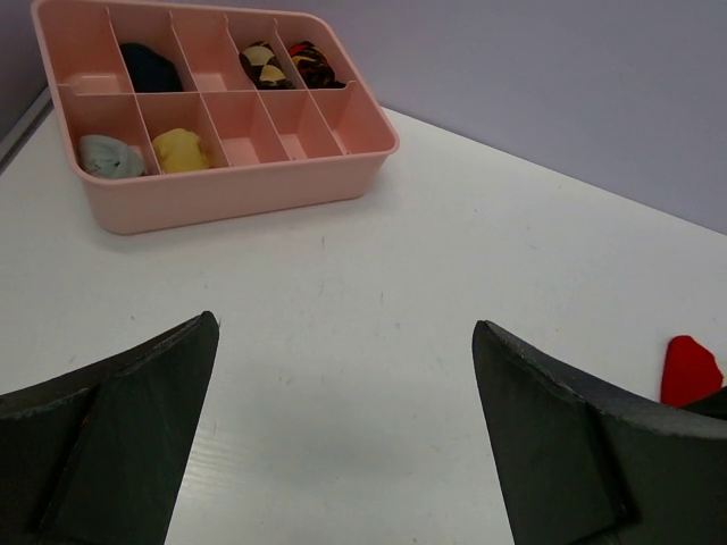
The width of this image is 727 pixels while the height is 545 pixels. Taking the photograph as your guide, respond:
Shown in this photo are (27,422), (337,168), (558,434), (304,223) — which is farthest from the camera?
(304,223)

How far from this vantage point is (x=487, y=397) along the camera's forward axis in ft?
0.436

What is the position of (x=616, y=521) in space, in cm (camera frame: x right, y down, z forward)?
(4.0, 3.9, 6.9)

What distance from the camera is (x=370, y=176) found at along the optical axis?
49.3cm

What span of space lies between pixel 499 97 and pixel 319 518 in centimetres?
56.7

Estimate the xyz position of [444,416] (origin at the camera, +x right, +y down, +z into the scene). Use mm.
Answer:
(78, 133, 419)

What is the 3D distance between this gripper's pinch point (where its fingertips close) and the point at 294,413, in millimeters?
252

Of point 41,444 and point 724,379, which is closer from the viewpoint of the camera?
point 41,444

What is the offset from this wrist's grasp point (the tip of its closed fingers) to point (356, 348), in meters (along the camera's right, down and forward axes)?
(0.000, 0.052, 0.276)

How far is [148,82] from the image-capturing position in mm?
463

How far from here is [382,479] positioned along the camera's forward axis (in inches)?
14.61

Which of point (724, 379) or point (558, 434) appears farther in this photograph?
point (724, 379)

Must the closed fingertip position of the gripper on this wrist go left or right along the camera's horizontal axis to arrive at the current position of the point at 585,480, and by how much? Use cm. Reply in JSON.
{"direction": "right", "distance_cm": 4.5}

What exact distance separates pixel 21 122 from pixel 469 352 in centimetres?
52.2

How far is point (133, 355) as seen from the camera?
0.104 m

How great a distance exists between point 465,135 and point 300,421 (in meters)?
0.503

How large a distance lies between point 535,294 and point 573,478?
0.494 metres

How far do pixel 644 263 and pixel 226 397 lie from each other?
61.2cm

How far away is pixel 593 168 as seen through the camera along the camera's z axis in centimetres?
70.5

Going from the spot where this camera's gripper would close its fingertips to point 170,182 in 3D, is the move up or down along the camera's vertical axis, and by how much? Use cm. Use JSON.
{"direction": "up", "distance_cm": 9.5}

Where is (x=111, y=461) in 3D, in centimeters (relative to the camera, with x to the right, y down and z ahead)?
(-5.0, 3.7, 8.7)

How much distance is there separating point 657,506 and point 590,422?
1.6 centimetres

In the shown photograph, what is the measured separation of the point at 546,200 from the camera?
0.654 meters

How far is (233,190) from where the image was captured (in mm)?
412

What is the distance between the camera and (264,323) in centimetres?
40.8

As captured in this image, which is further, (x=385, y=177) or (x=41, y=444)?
(x=385, y=177)

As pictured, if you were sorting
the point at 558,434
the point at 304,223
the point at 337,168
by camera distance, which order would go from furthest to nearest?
1. the point at 304,223
2. the point at 337,168
3. the point at 558,434
